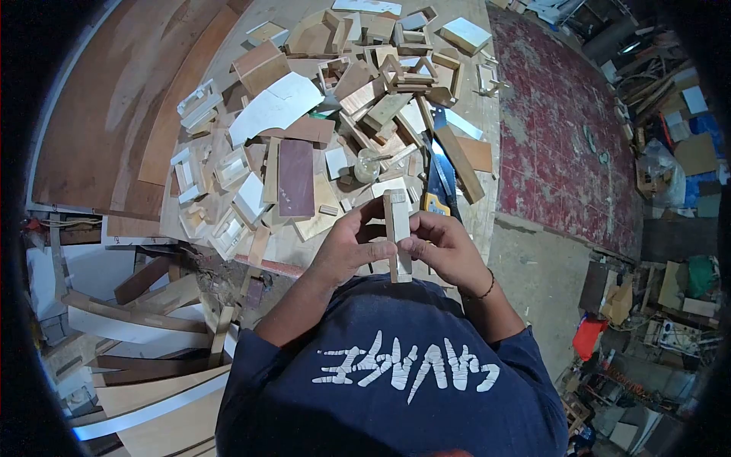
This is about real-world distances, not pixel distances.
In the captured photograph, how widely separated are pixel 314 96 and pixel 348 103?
104mm

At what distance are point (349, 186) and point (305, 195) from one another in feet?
0.410

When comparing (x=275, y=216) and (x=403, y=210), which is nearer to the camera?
(x=403, y=210)

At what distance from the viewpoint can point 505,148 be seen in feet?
4.249

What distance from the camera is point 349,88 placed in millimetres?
540

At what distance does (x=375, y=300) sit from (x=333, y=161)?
424 millimetres

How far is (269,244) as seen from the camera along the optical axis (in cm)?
61.2

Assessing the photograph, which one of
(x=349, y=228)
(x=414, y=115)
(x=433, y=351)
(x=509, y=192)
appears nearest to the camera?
(x=433, y=351)

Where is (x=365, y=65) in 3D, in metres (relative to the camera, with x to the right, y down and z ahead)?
(-0.039, -0.529, 0.583)

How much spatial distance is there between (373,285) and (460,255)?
0.192 meters

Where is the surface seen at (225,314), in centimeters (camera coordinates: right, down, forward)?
(-102.5, 52.3, 126.9)

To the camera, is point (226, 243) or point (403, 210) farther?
point (226, 243)

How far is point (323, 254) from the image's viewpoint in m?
0.292

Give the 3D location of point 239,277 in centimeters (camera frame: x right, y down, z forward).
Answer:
(-90.0, 26.7, 130.9)

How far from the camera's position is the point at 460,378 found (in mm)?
201

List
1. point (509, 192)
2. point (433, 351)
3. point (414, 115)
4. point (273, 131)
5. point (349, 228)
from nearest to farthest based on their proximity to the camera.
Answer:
point (433, 351) → point (349, 228) → point (273, 131) → point (414, 115) → point (509, 192)

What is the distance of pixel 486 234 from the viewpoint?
2.231 feet

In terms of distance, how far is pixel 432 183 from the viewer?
2.084ft

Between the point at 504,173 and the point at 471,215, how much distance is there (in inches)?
34.77

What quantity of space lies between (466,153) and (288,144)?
0.512m

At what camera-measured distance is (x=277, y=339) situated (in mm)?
324

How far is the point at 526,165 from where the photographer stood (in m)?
1.332

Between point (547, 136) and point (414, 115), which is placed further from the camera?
point (547, 136)
